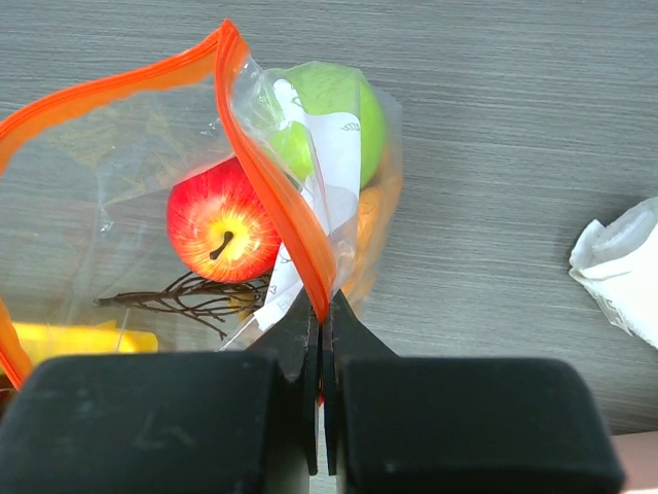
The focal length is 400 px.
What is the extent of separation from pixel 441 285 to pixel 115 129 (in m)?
0.314

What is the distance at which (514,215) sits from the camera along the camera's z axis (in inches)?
13.00

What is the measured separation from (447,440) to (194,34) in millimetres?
396

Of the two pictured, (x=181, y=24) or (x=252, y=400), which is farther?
(x=181, y=24)

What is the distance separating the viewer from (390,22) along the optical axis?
0.335m

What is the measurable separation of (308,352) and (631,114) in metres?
0.365

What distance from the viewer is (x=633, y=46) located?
0.319 meters

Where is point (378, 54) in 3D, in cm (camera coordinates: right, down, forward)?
(4.1, -16.1, 33.6)

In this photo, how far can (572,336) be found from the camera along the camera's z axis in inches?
12.94

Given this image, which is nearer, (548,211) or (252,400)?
(252,400)

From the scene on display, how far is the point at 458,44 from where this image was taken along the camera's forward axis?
33.0 centimetres

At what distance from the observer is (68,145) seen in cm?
36.0

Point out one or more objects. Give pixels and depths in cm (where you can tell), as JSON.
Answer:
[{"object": "red apple", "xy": [221, 232], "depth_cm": 23.4}, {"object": "thin strip", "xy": [278, 206]}, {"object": "zip-top bag", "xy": [124, 155], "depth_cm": 35.1}]

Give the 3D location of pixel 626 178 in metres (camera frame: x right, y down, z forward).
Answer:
(0.239, -0.055, 0.322)

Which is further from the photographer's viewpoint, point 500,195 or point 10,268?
point 10,268

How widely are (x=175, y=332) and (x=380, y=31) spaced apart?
31.4 cm

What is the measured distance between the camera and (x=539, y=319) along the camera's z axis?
33.1cm

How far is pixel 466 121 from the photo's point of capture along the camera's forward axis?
33.1cm
